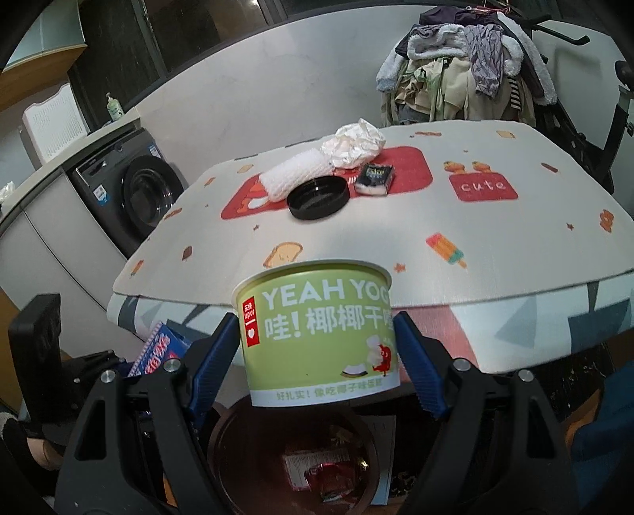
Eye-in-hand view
Check: the spot at pixel (x=211, y=367) nearer than 7.4in to camera?
Yes

Next, the distance between the spot at pixel (x=474, y=432) and the spot at pixel (x=313, y=321).
Between the spot at pixel (x=474, y=432) and the spot at pixel (x=313, y=321), the distance is 2.6in.

1.4in: is the spot at pixel (x=363, y=372) farther than that from the camera?
Yes

Seen from the camera, which is farther off, the spot at pixel (x=479, y=256) or the spot at pixel (x=275, y=63)?
Between the spot at pixel (x=479, y=256) and the spot at pixel (x=275, y=63), the more distant from the lens is the spot at pixel (x=275, y=63).

From the camera's point of view, is the spot at pixel (x=474, y=432) or the spot at pixel (x=313, y=321) farther away?
Of the spot at pixel (x=313, y=321) and the spot at pixel (x=474, y=432), the one with the larger depth is the spot at pixel (x=313, y=321).

